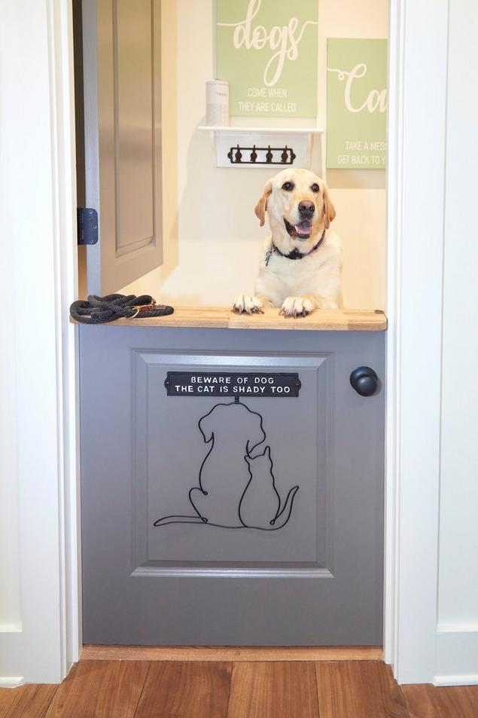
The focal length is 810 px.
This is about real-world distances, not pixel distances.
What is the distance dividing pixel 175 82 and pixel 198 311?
1.73 metres

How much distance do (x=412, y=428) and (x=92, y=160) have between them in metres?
0.97

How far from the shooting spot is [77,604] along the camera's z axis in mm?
1979

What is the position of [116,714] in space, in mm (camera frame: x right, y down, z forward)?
(-267, 774, 1758)

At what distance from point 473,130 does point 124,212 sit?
92 cm

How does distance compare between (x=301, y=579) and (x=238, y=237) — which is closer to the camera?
(x=301, y=579)

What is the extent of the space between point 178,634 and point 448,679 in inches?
26.0

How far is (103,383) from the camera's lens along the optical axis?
6.48ft

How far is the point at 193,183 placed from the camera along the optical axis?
351cm

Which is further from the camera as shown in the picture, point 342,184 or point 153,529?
point 342,184

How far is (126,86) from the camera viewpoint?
2.17 m

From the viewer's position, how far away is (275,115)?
11.1 ft

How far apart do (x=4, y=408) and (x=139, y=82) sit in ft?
3.49

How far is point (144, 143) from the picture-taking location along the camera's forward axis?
2479 millimetres

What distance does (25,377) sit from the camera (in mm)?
1864

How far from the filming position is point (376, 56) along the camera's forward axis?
11.1 feet

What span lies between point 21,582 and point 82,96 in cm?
123

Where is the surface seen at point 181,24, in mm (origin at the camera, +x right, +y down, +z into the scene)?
(-243, -1403, 3387)

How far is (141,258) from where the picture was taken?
243 centimetres

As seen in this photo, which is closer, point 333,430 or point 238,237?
point 333,430

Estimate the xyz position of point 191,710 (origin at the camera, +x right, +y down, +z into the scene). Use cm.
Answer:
(-10, 77, 177)
